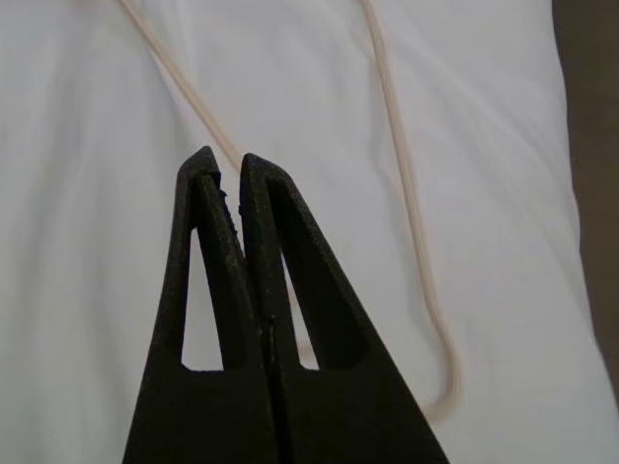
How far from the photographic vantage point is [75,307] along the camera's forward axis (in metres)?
0.24

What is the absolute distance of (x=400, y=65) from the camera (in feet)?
1.02

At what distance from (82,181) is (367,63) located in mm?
144

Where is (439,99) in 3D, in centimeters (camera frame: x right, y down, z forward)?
(5.9, -6.2, 30.9)

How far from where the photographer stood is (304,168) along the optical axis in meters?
0.28

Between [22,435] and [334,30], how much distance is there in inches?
8.91

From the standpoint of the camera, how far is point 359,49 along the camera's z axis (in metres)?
0.31

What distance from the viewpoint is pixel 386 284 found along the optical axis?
10.62 inches

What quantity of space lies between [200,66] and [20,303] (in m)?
0.13

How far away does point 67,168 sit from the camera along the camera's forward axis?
0.26 m

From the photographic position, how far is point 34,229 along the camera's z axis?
25.1 centimetres

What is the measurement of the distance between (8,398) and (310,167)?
156mm

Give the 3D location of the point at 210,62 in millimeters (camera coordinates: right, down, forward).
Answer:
(-46, -79, 291)

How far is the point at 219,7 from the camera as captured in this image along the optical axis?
11.94 inches

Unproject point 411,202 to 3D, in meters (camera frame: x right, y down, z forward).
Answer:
(0.042, -0.013, 0.286)

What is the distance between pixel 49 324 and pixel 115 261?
0.04 meters

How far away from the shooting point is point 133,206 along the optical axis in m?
0.26
